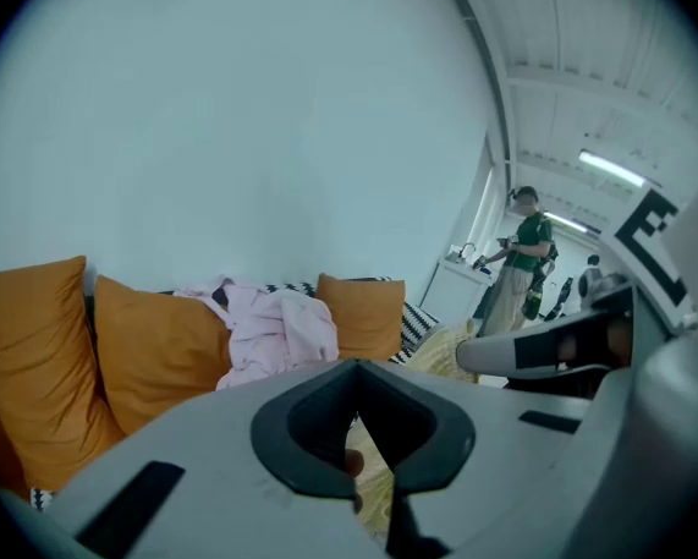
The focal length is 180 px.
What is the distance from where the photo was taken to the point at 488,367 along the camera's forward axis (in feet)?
0.304

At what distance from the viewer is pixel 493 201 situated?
2.923 m

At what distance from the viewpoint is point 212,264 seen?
0.437 m

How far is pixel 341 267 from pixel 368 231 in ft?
0.652

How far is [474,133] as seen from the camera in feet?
3.640

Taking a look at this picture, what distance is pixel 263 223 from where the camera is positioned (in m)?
0.487

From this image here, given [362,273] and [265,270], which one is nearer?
[265,270]

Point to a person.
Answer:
[527,267]

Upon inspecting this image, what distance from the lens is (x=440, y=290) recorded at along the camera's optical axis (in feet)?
5.201

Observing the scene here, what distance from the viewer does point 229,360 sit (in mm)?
325

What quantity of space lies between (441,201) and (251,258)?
4.069 ft

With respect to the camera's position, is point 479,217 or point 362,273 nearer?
point 362,273

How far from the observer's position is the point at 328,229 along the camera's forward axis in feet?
2.131

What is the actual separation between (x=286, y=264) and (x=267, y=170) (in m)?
0.299

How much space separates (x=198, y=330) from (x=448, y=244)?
1.837m

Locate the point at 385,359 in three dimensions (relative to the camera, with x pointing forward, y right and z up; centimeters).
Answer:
(76.1, 15.8, -34.8)

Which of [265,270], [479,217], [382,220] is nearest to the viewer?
[265,270]

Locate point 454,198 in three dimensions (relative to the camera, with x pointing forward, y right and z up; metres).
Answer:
(1.277, 0.840, 0.643)
